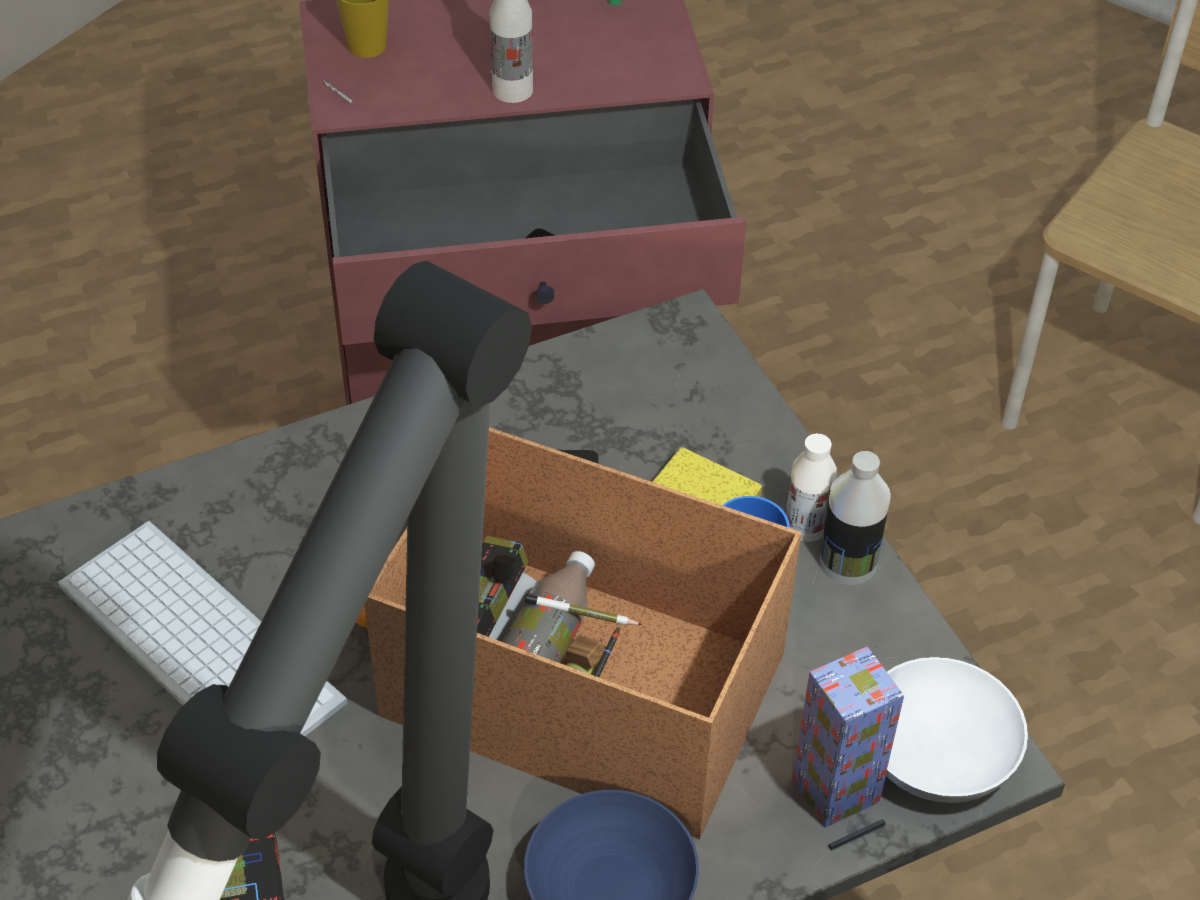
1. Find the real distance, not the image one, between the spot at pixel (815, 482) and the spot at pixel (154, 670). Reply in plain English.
The straight-line distance between the spot at pixel (815, 482) and the spot at pixel (154, 670) is 0.78 m.
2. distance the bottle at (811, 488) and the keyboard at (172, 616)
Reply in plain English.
The actual distance between the bottle at (811, 488) and the keyboard at (172, 616) is close to 0.74 m.
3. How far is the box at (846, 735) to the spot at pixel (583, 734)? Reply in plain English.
In the real scene, the box at (846, 735) and the spot at pixel (583, 734) are separated by 0.27 m, point to point.
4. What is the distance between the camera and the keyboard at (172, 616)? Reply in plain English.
Along the camera's viewing axis, the keyboard at (172, 616) is 2.18 m out.
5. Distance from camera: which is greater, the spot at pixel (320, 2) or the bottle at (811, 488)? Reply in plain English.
Measured from the camera, the farther of the spot at pixel (320, 2) and the bottle at (811, 488) is the spot at pixel (320, 2).
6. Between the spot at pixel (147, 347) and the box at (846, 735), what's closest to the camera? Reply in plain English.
Comparing the spot at pixel (147, 347) with the box at (846, 735), the nearer to the camera is the box at (846, 735).
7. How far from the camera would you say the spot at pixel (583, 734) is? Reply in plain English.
From the lens, the spot at pixel (583, 734) is about 1.97 m away.
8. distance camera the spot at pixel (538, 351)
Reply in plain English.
From the lens, the spot at pixel (538, 351) is about 2.49 m away.
